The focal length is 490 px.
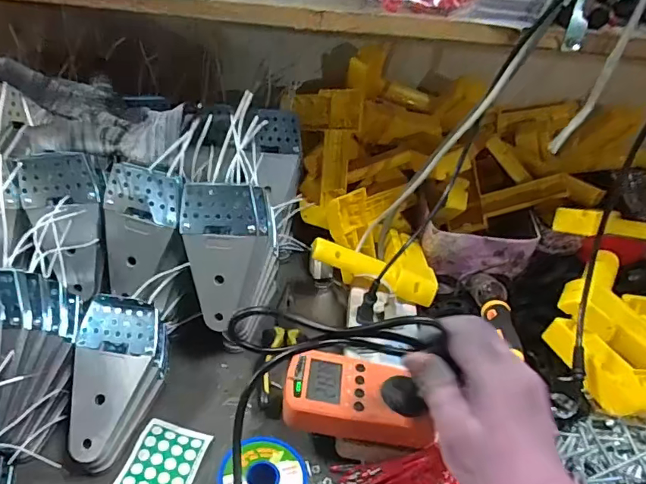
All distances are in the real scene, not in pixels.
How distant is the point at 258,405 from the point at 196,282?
133 millimetres

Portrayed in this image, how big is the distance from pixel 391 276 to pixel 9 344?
0.381m

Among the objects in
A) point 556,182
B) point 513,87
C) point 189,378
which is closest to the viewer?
point 189,378

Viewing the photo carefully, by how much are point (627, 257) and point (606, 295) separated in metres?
0.129

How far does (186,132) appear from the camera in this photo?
46.8cm

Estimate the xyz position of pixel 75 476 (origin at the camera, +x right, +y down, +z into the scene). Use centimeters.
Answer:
(-21.4, 20.2, 38.3)

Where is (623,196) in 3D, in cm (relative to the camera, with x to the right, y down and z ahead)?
(41.2, -5.8, 72.9)

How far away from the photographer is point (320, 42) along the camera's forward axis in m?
0.721

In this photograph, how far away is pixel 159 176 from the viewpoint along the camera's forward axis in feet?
1.432

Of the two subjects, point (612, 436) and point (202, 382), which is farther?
point (202, 382)

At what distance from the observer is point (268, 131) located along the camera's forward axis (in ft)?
1.872

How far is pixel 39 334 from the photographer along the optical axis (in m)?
0.367

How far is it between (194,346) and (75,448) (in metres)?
0.163

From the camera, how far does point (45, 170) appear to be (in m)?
0.428

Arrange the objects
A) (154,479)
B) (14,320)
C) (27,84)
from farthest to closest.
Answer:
(27,84), (154,479), (14,320)

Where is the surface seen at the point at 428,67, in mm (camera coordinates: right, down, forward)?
(142, -241, 736)

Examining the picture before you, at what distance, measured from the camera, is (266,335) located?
0.526 meters

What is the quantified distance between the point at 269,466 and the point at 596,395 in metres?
0.311

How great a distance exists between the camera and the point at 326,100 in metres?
0.643

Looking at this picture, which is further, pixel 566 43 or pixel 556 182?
pixel 556 182

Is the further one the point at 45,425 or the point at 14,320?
the point at 45,425

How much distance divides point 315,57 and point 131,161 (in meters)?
0.374

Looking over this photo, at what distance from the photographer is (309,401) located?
39.0 centimetres
